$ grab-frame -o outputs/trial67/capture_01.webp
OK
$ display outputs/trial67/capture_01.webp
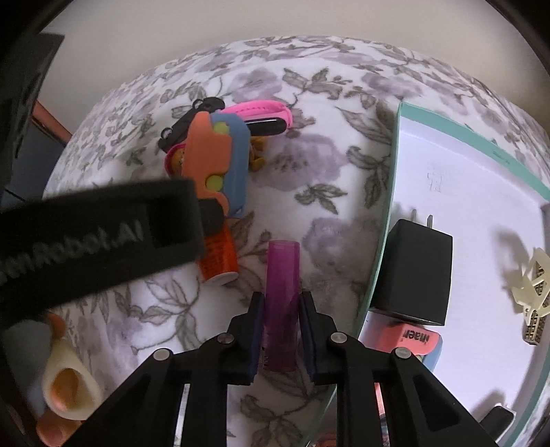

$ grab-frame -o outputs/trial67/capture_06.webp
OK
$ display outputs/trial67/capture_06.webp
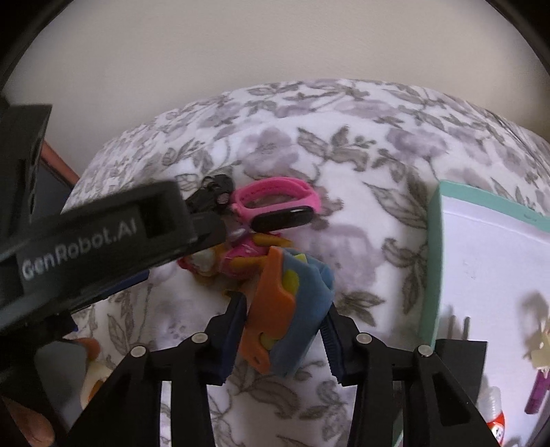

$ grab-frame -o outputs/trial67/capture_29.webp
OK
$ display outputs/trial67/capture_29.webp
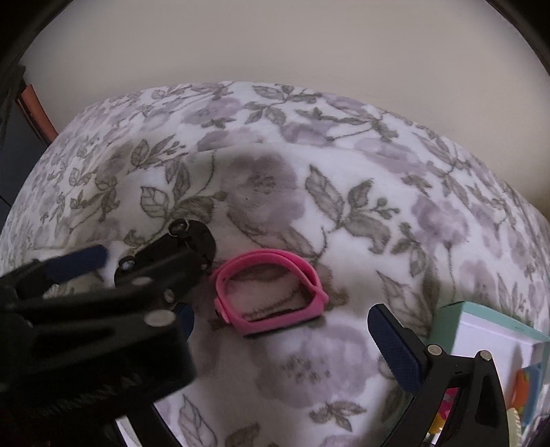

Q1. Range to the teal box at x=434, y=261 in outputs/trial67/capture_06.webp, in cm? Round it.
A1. 10 cm

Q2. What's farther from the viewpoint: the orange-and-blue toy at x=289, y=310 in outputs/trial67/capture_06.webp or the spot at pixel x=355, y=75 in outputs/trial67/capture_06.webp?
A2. the spot at pixel x=355, y=75 in outputs/trial67/capture_06.webp

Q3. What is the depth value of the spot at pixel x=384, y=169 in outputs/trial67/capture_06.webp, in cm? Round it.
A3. 16 cm

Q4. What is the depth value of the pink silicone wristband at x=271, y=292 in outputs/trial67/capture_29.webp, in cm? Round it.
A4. 12 cm

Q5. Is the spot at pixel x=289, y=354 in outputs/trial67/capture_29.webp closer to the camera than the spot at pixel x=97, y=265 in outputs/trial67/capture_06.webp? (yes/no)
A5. no

